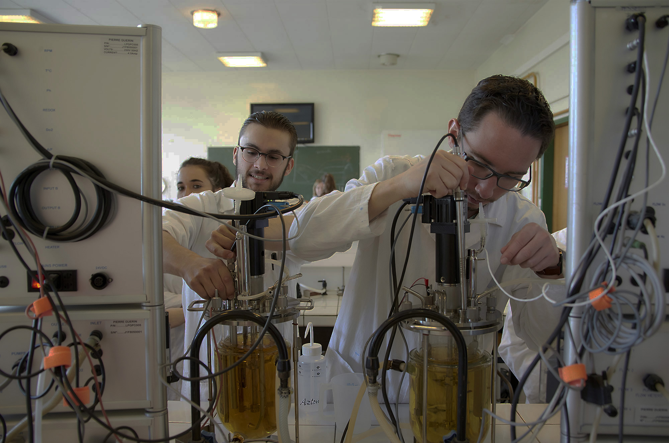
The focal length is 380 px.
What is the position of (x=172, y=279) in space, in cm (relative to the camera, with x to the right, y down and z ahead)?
(-85, 30, 201)

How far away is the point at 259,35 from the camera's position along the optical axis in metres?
4.20

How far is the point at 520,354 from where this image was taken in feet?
5.48

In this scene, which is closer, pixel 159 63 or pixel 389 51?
pixel 159 63

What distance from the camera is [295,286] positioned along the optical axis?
1399 millimetres

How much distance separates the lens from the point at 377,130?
541 centimetres

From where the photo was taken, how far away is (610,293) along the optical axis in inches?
20.3

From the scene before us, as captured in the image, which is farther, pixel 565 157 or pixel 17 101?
pixel 565 157

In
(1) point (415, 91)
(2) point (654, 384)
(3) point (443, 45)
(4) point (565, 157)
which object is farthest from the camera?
(1) point (415, 91)

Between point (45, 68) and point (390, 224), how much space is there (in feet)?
2.97

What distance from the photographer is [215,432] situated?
0.73 metres

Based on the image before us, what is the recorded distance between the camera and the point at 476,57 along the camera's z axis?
4859mm

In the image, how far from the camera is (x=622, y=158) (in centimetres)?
56

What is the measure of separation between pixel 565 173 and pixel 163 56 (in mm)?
4821

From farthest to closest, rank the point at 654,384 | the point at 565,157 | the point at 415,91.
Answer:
1. the point at 415,91
2. the point at 565,157
3. the point at 654,384

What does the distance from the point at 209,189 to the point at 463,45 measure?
3646 mm

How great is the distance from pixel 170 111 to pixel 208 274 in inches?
214

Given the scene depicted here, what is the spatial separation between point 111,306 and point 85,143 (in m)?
0.27

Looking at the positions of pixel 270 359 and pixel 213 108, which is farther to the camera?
pixel 213 108

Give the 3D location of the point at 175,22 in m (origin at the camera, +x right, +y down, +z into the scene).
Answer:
(-1.62, -2.02, 3.90)

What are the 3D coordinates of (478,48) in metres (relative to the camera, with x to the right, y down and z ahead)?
(1.72, -2.07, 4.58)

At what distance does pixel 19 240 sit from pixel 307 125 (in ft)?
16.2

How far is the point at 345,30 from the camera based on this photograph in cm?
410
